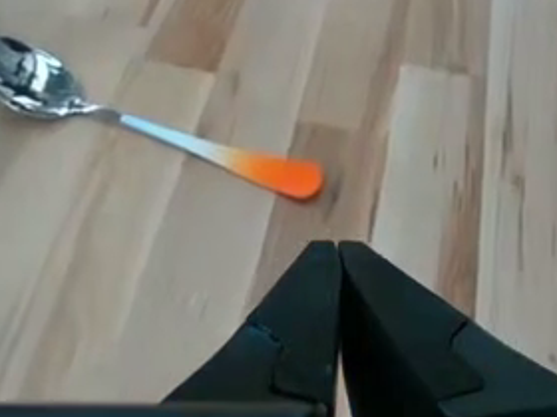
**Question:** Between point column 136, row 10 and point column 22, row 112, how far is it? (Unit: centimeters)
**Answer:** 8.6 cm

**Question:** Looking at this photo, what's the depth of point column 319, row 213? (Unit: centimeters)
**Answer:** 27.6 cm

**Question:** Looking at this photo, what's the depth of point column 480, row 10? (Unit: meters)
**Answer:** 0.344 m

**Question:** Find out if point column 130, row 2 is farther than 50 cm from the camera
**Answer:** no

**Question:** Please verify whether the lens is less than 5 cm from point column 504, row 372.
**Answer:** no

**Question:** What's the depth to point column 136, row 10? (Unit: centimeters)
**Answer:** 33.5 cm

